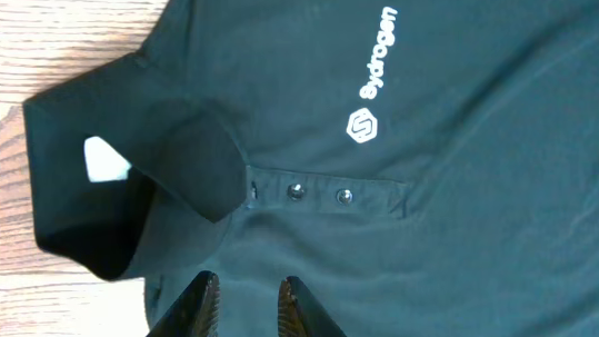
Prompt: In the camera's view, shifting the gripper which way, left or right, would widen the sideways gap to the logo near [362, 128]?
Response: left

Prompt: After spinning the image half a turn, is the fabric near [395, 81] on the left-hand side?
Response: yes

